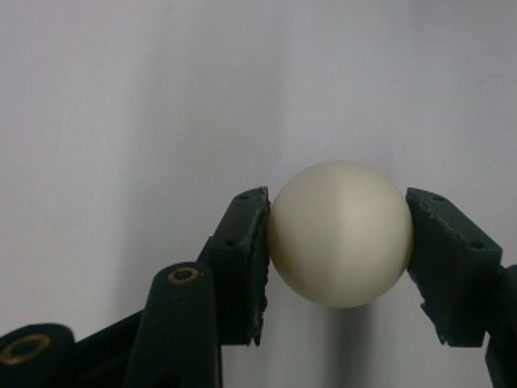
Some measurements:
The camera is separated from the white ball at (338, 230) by 75 mm.
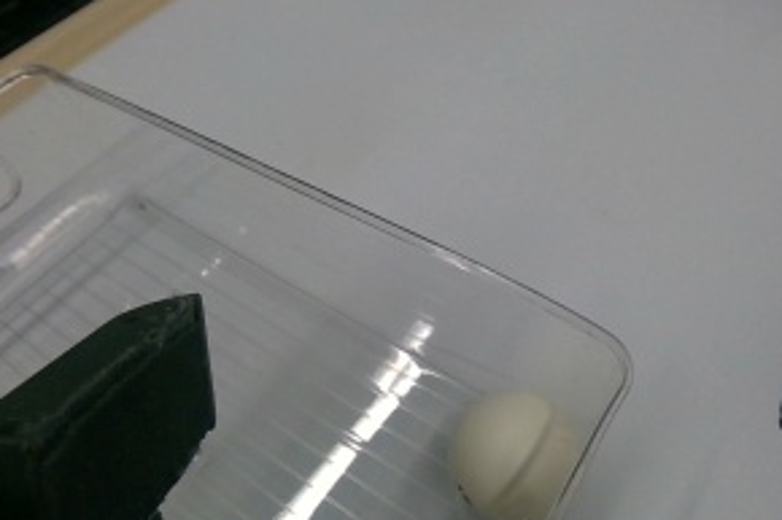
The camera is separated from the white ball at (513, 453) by 170 mm.
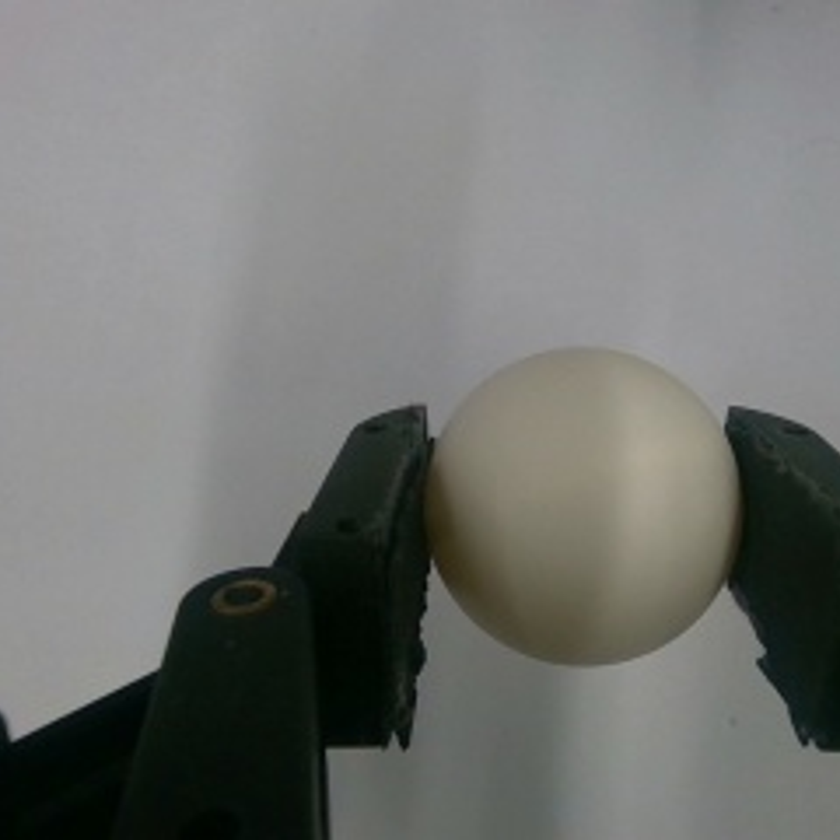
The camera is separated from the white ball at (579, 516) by 76 mm.
